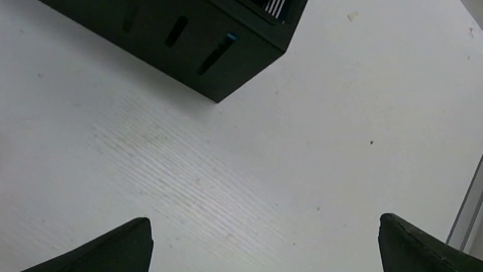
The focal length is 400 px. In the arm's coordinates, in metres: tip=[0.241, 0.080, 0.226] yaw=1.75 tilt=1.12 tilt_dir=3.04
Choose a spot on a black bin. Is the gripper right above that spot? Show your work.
Black bin: at (135, 13)
Going straight down, the gripper lands at: (151, 236)
Error right in the image ≈ -0.032 m
Error up in the image ≈ 0.150 m
Image right, in the arm's axes = (cos(yaw), sin(yaw)) = (cos(1.75), sin(1.75)) = (-0.178, 0.984)
Image up, in the arm's axes = (-sin(yaw), cos(yaw)) = (-0.984, -0.178)
Move = error right × image right + error up × image up = -0.032 × (-0.178, 0.984) + 0.150 × (-0.984, -0.178) = (-0.142, -0.058) m
Target = tip + move = (0.241, 0.080) + (-0.142, -0.058) = (0.099, 0.022) m
Distance to move = √((-0.142)² + (-0.058)²) = 0.153 m
Lined up (within 0.02 m)? 0.153 ≥ 0.02, so no
